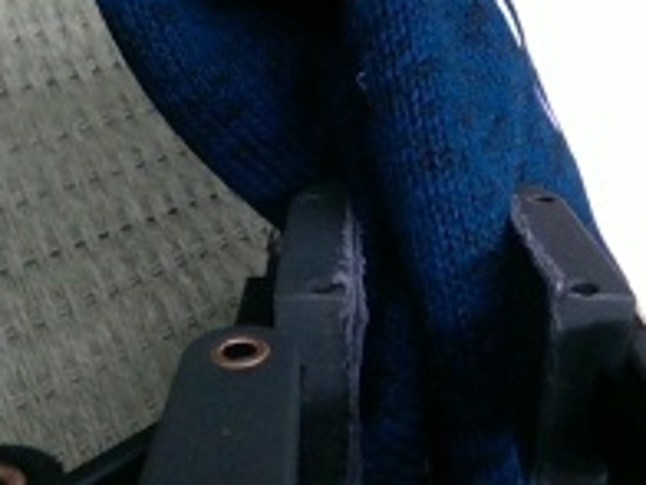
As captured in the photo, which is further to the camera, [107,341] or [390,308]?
[107,341]

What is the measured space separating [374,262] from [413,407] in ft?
0.064

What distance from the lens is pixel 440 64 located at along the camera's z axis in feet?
0.298

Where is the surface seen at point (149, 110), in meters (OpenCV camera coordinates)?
(-0.081, -0.062, 0.336)

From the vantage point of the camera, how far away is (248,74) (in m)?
0.108

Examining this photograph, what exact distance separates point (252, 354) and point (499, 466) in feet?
0.129

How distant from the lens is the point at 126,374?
302mm

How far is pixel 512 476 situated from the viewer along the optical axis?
0.093m

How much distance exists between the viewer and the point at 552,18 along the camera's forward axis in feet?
1.449

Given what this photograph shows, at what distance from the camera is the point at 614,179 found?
42.1 cm

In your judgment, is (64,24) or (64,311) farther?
(64,24)

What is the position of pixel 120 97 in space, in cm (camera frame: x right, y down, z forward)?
(-9.4, -6.8, 33.4)

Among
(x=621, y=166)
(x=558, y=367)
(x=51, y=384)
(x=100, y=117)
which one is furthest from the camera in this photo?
(x=621, y=166)

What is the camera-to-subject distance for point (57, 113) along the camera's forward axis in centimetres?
32.3

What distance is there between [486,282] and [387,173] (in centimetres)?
1.9

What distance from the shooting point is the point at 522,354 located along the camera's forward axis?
3.39 inches

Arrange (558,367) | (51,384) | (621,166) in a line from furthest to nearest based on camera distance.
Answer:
(621,166), (51,384), (558,367)

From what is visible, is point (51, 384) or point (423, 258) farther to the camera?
point (51, 384)

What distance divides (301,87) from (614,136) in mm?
369

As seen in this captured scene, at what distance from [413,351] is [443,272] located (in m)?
0.012

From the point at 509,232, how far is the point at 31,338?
0.249 m

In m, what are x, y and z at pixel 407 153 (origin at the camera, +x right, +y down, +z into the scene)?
(0.011, -0.011, 0.090)

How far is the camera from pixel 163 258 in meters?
0.319
